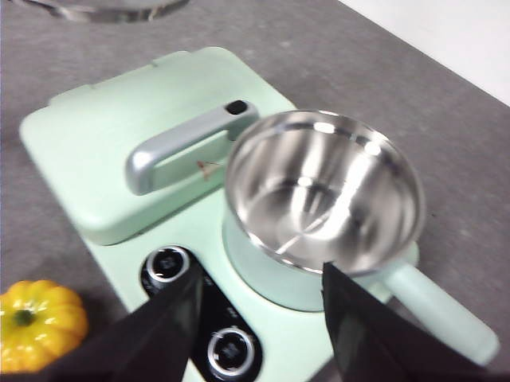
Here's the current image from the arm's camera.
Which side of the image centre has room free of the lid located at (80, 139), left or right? Right
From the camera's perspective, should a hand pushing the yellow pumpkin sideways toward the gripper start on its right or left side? Left
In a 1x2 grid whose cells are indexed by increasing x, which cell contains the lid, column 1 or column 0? Column 0
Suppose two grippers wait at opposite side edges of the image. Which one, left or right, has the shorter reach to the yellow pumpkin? Left
